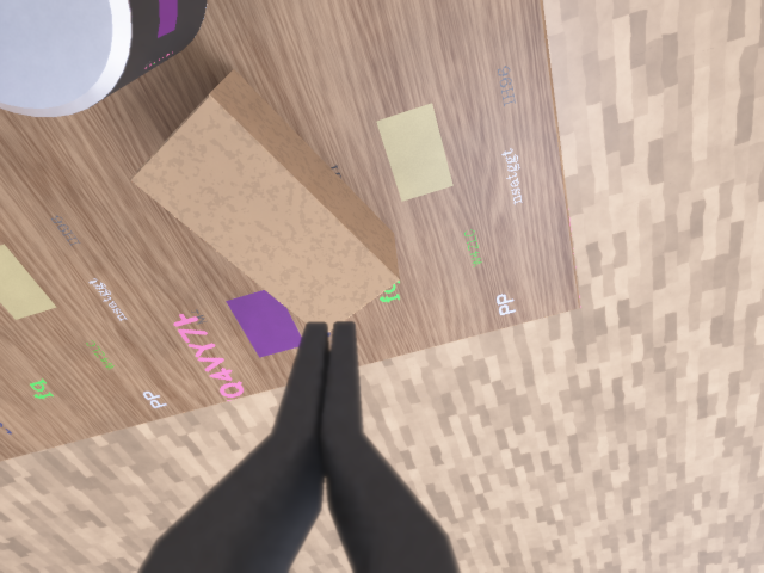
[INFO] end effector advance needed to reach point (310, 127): 21.5 centimeters.
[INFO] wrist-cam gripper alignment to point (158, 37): 7.3 centimeters to the left / 5.0 centimeters up.
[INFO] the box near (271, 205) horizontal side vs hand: Left.
